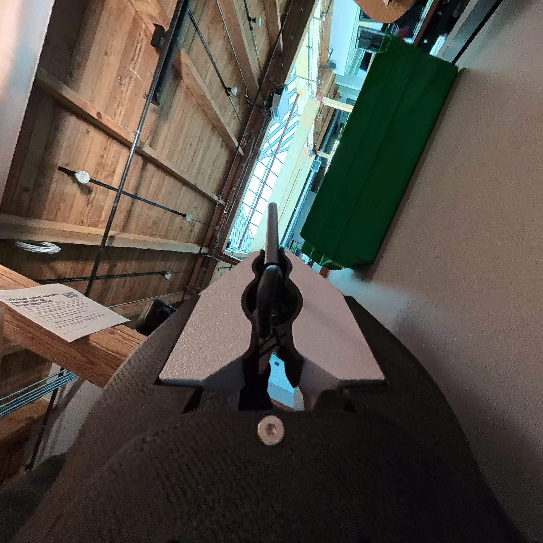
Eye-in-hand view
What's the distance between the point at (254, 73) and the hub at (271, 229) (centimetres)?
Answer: About 575.4 cm
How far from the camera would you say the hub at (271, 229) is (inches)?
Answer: About 5.8 in
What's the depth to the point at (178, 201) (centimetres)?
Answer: About 422.0 cm
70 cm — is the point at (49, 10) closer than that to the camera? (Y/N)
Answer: N
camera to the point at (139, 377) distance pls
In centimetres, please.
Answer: About 6.4 cm
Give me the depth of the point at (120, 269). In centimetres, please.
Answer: About 357.6 cm
